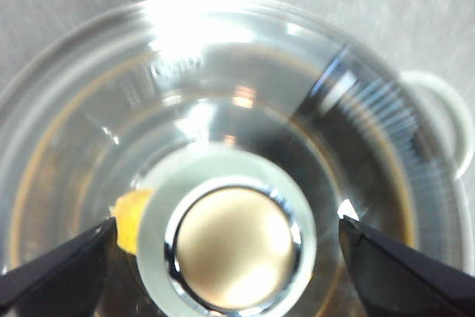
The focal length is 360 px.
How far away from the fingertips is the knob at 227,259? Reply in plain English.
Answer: Right now, the knob at 227,259 is 0.5 in from the gripper tips.
